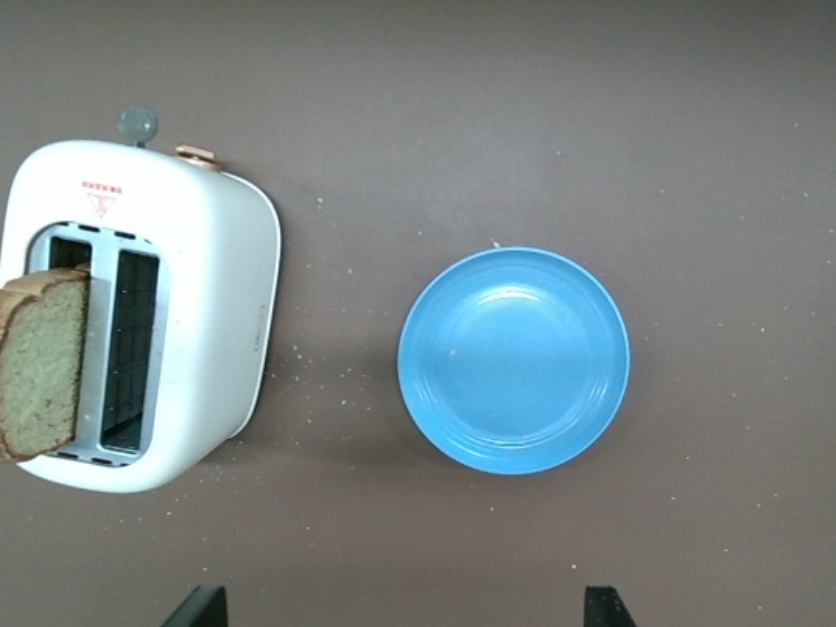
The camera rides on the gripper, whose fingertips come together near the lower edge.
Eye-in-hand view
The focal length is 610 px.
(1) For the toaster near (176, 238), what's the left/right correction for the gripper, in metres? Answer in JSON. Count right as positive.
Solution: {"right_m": -0.152}
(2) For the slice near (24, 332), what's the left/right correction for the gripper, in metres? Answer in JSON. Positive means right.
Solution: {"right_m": -0.216}
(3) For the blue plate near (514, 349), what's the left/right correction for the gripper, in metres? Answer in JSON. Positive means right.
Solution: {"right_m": 0.070}
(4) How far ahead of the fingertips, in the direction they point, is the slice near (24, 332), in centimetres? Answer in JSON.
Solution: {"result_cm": 16.2}
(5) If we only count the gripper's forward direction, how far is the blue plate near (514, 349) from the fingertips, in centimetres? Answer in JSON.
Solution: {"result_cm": 37.3}
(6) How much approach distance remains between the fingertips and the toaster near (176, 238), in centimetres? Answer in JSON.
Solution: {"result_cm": 20.9}
